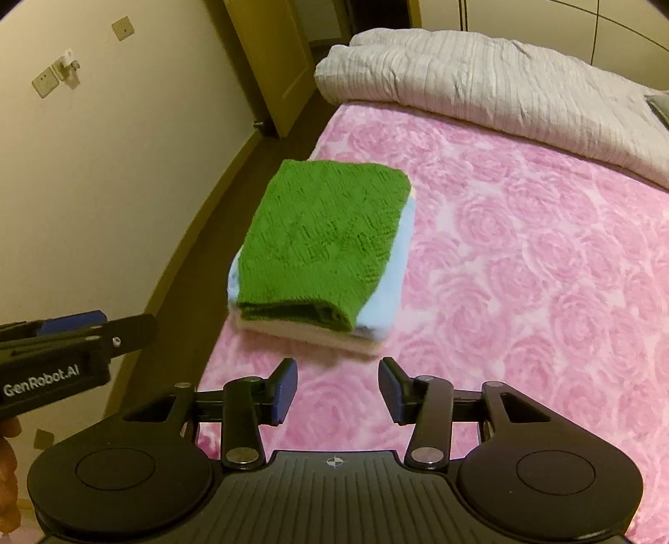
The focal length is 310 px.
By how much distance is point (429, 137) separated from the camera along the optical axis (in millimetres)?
691

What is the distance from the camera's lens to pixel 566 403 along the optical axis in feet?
1.136

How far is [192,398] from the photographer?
0.254ft

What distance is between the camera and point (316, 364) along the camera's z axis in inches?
17.61

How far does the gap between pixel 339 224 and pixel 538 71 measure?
847 millimetres

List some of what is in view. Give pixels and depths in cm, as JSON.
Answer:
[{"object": "rumpled pale quilt", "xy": [483, 82], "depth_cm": 61.1}, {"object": "folded green knit garment", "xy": [323, 242], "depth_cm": 40.6}, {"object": "pink rose-patterned bed cover", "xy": [525, 272], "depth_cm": 48.0}]

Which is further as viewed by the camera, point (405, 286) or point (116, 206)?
point (116, 206)

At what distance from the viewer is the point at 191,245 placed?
4.495 feet

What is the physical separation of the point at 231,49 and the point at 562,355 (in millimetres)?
1736

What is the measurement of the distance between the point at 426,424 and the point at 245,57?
70.57 inches

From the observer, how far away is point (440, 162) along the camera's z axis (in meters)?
0.645

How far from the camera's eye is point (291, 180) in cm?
49.0

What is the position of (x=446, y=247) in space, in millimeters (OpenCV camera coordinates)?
(197, -45, 531)

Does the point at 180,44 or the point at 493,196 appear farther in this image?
the point at 180,44

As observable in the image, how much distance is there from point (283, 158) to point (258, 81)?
0.444 meters

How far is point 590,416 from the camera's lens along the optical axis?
1.056ft

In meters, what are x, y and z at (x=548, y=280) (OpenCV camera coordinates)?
(0.379, 0.010, 0.463)

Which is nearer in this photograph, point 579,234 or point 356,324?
point 356,324
